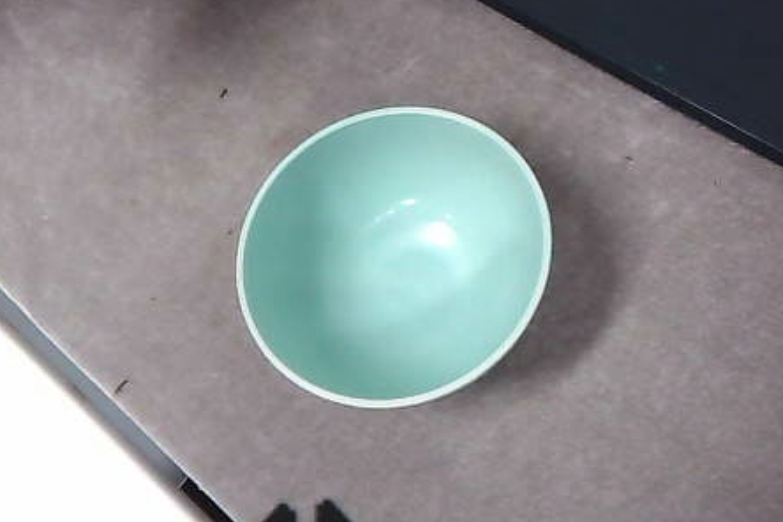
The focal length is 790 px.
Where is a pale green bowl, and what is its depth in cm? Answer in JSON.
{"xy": [395, 251], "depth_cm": 35.2}
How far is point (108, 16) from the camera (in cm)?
44.7
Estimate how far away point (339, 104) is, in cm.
38.7
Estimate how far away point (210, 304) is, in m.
0.38
